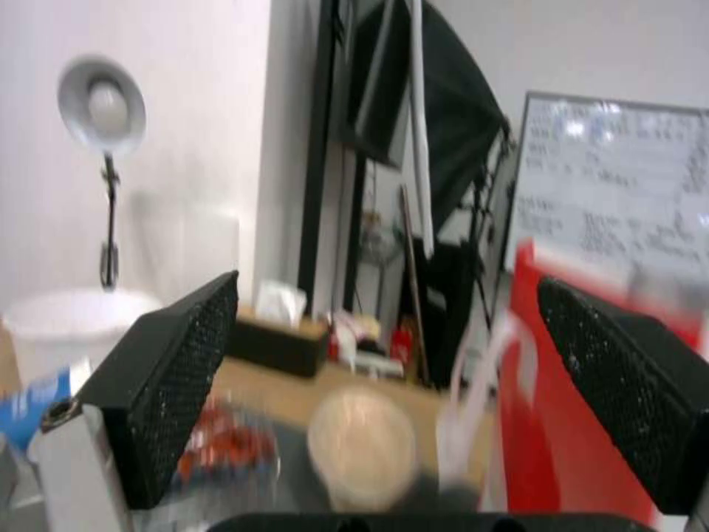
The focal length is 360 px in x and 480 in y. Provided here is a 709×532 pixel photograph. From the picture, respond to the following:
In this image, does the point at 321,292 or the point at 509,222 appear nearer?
the point at 321,292

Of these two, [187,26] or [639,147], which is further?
[639,147]

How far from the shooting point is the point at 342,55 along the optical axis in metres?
0.884

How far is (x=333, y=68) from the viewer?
93.2 cm

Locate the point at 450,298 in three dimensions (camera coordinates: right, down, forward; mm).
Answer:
(695, 178, 2618)

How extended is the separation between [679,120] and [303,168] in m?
2.248

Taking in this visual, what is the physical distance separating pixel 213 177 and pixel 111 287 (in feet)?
0.982

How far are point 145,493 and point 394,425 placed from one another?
511mm

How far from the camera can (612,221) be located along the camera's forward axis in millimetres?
2144

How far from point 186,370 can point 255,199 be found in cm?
82.1

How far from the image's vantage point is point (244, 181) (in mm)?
877

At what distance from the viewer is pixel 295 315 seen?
811 mm

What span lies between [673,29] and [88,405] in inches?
115.83

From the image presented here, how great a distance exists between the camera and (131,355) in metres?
0.082

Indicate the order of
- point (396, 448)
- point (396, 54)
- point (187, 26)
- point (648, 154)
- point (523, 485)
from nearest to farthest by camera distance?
point (523, 485) → point (396, 448) → point (187, 26) → point (396, 54) → point (648, 154)

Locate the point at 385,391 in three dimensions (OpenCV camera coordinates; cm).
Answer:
(6.4, 20.9, 78.8)

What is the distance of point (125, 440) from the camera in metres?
0.071

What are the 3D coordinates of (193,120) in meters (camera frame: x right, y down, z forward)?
(-0.410, -0.274, 0.893)

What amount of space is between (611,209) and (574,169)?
279 mm

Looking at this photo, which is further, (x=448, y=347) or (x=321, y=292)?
(x=448, y=347)

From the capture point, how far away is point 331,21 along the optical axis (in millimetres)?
878

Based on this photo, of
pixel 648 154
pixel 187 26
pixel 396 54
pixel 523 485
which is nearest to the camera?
pixel 523 485

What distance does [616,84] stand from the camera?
2158 millimetres
